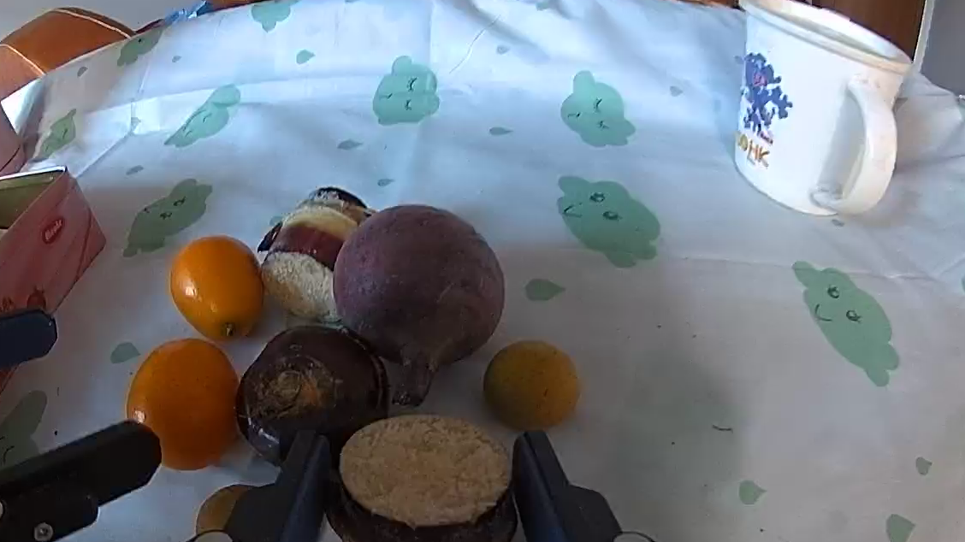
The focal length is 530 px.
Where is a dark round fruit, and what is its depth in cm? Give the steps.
Pixel: (314, 392)
Edges: (236, 408), (386, 360)
Size in pixels = sqrt((386 - 236)^2 + (408 - 360)^2) = 157 px
Actual size ≈ 4.4 cm
Distance from the camera = focal length * actual size / size in pixels = 530 * 4.4 / 157 = 14.9 cm
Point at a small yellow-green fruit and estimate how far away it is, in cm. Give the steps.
Pixel: (532, 385)
Edges: (483, 385), (578, 385)
Size in pixels = 578 - 483 = 95 px
Actual size ≈ 2.7 cm
Distance from the camera = focal length * actual size / size in pixels = 530 * 2.7 / 95 = 15.1 cm
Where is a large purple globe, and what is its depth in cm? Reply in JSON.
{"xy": [419, 290], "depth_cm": 14.1}
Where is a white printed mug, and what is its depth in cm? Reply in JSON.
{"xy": [810, 119], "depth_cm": 18.2}
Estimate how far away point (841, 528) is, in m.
0.11
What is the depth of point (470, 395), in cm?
16.0
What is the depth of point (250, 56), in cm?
34.9
